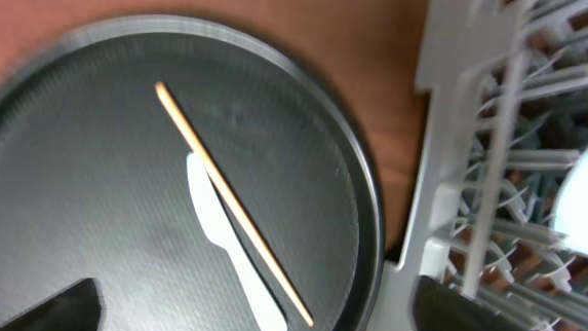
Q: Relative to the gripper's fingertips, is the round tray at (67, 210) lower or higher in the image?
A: higher
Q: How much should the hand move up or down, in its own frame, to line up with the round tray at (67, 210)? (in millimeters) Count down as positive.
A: 67
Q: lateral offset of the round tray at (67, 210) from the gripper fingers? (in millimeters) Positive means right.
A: -162
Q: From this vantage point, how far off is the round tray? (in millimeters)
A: 281
